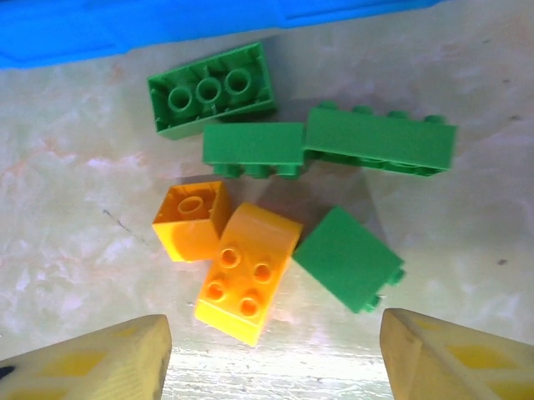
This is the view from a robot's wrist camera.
**Moving sideways at a steady speed, the blue tray at (43, 32) would exit the picture quickest by heading which way, right or left?**
Left

**Printing this photo line by line beginning at the top, would the orange brick at (259, 241) start printing earlier than the small green brick at (259, 150)?**
No

**If a printer prints this photo starting from its bottom edge, which of the small green brick at (259, 150) or the orange brick at (259, 241) gets printed first?**
The orange brick

